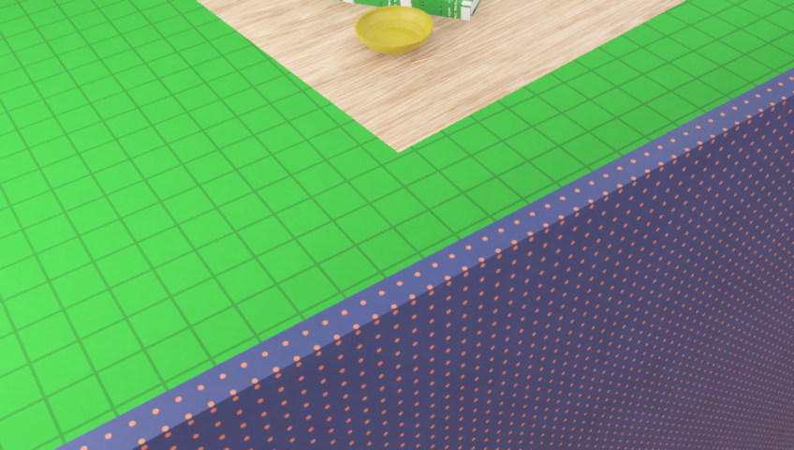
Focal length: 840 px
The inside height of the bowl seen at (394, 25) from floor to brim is 0.7 inches.
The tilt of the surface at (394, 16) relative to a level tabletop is 51°.
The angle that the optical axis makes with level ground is 43°.
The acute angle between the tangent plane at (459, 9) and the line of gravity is 1°.
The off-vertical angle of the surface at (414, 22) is 43°.
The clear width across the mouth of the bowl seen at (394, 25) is 3.1 inches.
